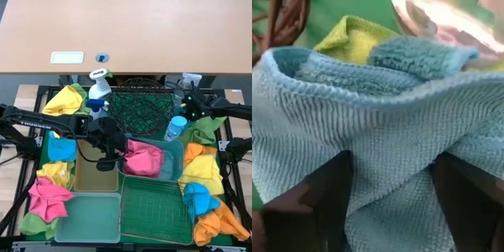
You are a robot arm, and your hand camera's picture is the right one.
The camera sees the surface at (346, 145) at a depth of 9.8cm.
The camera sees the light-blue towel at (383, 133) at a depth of 9.3cm.
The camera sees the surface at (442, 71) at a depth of 8.9cm.
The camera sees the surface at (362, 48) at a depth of 13.5cm.
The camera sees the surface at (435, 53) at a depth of 9.2cm.
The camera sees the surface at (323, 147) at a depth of 9.8cm.
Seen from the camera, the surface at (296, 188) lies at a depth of 6.9cm.
